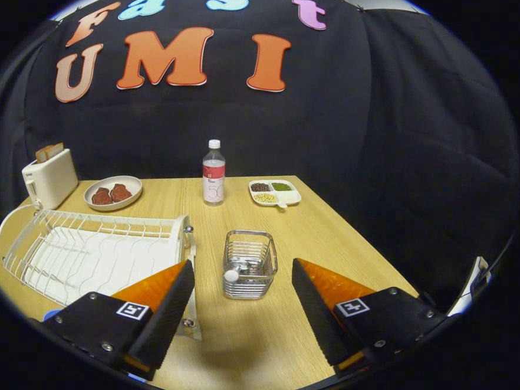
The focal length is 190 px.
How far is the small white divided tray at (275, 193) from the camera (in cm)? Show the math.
Physical size: about 14.9 cm
Edges: (250, 194), (299, 194)
Size in pixels = 299 - 250 = 49 px
Depth = focal length * physical size / size in pixels = 190 * 14.9 / 49 = 57.8 cm
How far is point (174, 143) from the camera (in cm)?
68.2
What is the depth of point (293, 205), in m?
0.537
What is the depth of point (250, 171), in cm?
79.1
